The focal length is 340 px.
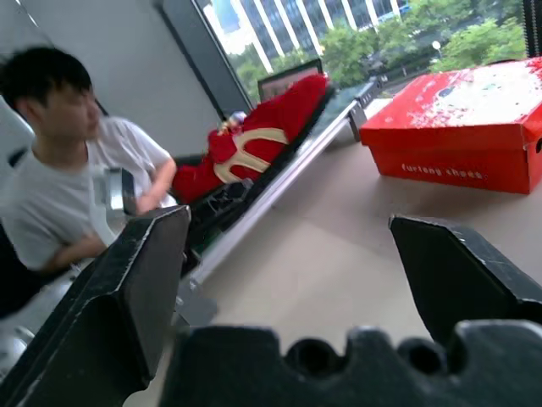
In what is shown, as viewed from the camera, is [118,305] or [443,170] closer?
[118,305]

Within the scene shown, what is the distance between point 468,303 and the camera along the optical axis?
2.72 inches

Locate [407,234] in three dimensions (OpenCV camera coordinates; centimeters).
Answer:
(4.0, 0.9, 9.4)

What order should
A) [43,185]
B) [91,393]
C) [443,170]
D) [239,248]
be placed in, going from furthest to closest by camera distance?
[43,185] > [239,248] > [443,170] > [91,393]

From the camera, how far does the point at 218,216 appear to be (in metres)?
0.258

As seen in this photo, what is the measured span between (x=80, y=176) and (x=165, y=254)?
3.273 ft

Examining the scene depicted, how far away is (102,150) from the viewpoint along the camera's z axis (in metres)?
0.976

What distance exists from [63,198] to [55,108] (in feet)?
0.792

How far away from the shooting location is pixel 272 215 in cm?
51.0

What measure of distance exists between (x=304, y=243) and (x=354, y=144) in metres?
0.221

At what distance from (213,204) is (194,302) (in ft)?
0.573

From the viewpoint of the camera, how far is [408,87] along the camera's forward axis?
43.7 cm

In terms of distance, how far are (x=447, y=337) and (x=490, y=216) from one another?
26.8 cm

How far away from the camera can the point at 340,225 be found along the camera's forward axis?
405 mm

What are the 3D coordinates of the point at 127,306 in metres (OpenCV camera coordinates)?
(-0.025, 0.019, 0.060)

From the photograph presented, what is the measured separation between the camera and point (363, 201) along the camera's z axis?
16.47 inches

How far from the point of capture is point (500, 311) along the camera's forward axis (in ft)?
0.201

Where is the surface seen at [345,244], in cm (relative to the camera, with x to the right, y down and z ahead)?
(8.8, 4.7, 37.4)

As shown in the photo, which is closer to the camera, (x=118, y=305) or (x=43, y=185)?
(x=118, y=305)

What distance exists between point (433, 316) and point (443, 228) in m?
0.024

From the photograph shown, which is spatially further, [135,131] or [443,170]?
[135,131]

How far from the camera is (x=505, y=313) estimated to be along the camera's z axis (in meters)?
0.060

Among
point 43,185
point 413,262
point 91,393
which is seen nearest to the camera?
point 91,393
